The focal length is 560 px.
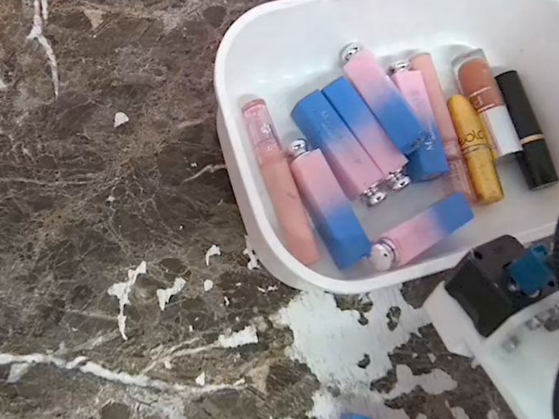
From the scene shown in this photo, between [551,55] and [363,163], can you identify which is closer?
[363,163]

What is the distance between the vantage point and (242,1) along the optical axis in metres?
0.403

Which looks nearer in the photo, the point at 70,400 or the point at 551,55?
the point at 70,400

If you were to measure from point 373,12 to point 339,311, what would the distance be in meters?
0.180

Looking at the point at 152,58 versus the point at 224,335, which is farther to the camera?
the point at 152,58

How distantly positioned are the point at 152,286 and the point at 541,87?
0.970 ft

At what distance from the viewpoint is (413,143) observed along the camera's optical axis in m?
0.372

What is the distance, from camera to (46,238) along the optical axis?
319mm

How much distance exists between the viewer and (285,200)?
0.349 m

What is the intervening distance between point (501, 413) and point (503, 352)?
13.3cm

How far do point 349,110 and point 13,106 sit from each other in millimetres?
218

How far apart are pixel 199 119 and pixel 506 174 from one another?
8.58 inches

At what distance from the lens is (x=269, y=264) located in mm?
322

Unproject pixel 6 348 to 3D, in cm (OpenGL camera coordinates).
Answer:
(-15.4, -7.3, -29.7)

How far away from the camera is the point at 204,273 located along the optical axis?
0.340 metres

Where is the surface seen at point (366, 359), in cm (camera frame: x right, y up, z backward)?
(5.0, -8.5, -35.3)

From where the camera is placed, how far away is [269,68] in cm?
37.6

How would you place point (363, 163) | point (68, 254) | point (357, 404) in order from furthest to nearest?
point (363, 163) > point (357, 404) > point (68, 254)

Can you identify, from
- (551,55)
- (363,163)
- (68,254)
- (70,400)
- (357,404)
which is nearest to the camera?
(70,400)

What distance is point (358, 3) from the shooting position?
0.356 metres

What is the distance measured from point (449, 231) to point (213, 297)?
0.495ft

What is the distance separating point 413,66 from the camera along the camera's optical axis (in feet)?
1.341

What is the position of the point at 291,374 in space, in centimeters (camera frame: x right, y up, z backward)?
(0.5, -9.1, -33.7)
